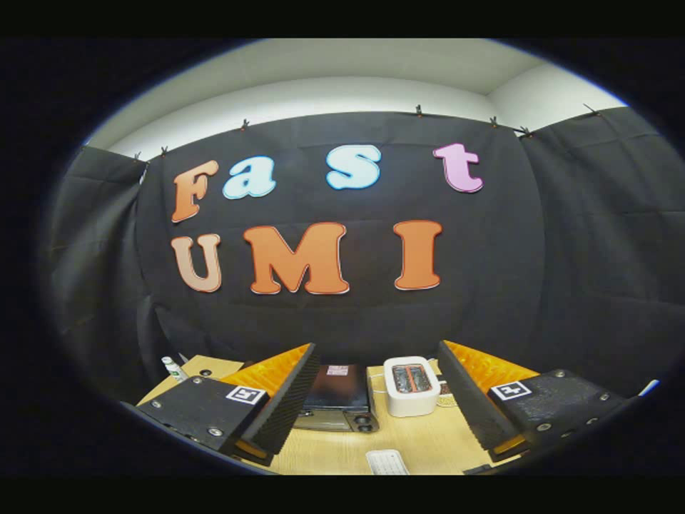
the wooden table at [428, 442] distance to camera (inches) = 12.8
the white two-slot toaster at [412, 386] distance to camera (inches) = 17.3
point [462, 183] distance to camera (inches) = 26.3
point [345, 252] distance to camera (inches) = 28.5
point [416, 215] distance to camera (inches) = 27.2
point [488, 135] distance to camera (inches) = 25.1
